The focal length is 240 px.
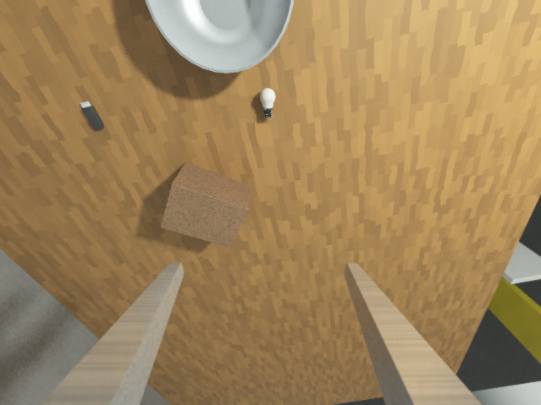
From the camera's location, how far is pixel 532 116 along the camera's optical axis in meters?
0.399

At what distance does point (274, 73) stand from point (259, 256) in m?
0.364

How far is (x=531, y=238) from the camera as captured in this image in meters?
1.774

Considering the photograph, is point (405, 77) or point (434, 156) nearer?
point (405, 77)

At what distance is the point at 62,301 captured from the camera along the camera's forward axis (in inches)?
22.32

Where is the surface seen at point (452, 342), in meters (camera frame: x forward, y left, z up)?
(0.786, -0.606, -0.468)

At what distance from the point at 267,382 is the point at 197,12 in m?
1.060

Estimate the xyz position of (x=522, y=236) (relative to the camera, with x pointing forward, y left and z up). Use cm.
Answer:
(175.5, -187.6, -25.2)

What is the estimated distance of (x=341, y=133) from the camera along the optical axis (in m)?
0.394

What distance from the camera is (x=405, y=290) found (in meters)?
0.625

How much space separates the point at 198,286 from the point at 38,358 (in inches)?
13.95

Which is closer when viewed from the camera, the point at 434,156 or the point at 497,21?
the point at 497,21

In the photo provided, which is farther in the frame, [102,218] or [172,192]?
[102,218]

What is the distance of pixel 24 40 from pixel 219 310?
2.032 feet

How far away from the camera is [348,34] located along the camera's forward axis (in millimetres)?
323

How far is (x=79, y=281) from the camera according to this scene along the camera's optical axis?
53.5 cm

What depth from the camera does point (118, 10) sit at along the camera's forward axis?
0.969 ft
